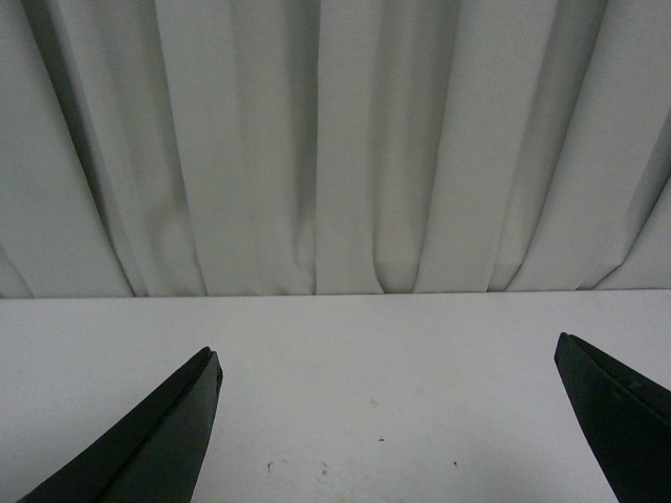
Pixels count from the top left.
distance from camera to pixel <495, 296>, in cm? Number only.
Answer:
55.9
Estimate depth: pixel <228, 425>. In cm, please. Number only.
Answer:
39.1
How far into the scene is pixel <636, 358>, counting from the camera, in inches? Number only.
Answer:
18.1
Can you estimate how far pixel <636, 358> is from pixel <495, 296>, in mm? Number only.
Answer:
168
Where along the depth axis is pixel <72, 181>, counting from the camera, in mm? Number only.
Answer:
462
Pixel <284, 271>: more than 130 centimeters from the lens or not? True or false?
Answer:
false
